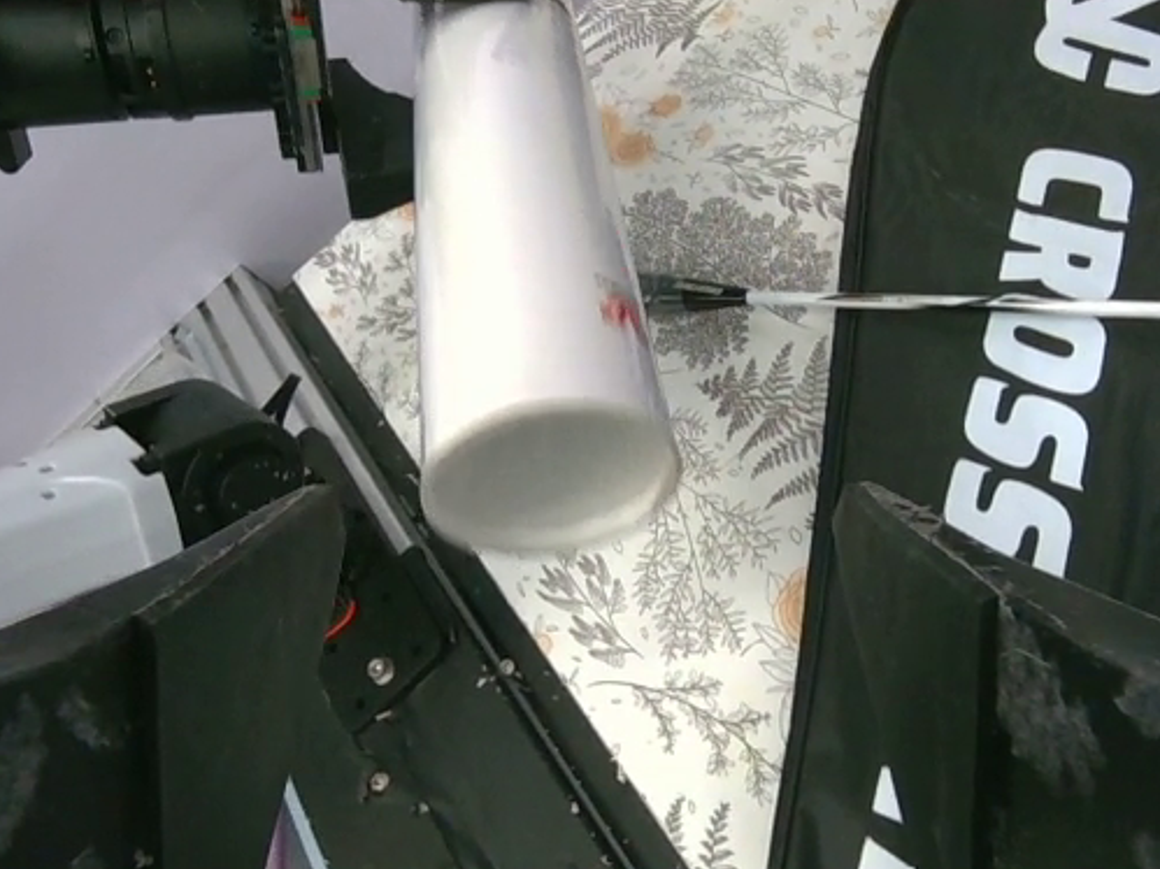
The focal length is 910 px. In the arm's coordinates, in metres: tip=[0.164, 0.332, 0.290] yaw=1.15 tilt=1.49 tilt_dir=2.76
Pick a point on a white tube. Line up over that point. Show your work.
White tube: pixel (549, 451)
Where the gripper would land: (906, 800)
Error right in the picture ≈ -0.034 m
Error up in the picture ≈ 0.047 m
Picture right, in the arm's axes = (cos(yaw), sin(yaw)) = (cos(1.15), sin(1.15)) = (0.408, 0.913)
Picture up, in the arm's axes = (-sin(yaw), cos(yaw)) = (-0.913, 0.408)
Move = error right · picture right + error up · picture up = -0.034 · (0.408, 0.913) + 0.047 · (-0.913, 0.408) = (-0.057, -0.012) m
Goal = tip + move = (0.164, 0.332) + (-0.057, -0.012) = (0.107, 0.320) m
Distance to move = √((-0.057)² + (-0.012)²) = 0.058 m
Lined up already (within 0.02 m)? 0.058 ≥ 0.02, so no
